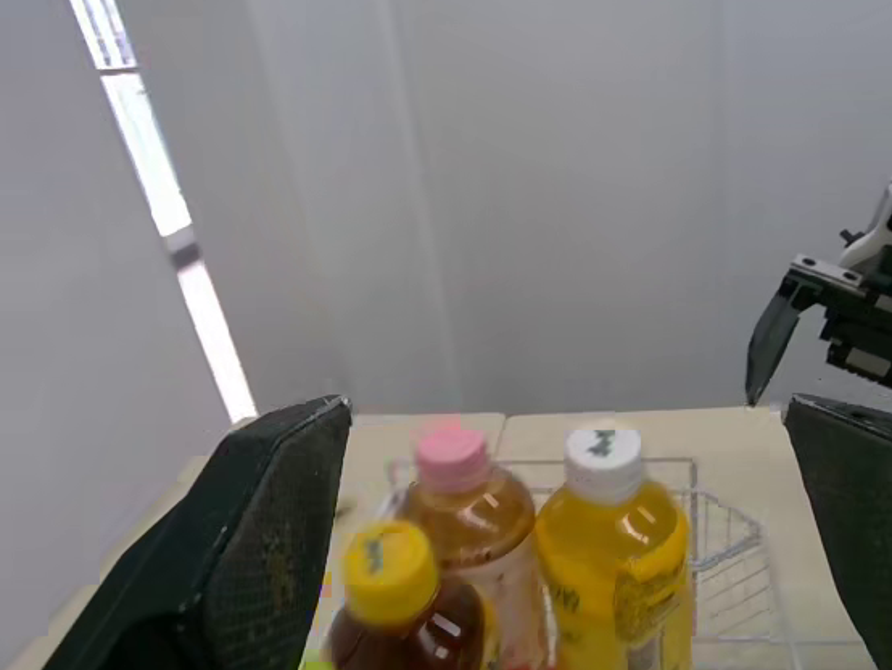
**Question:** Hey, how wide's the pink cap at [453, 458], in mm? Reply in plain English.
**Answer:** The physical width of the pink cap at [453, 458] comes out to 29 mm.

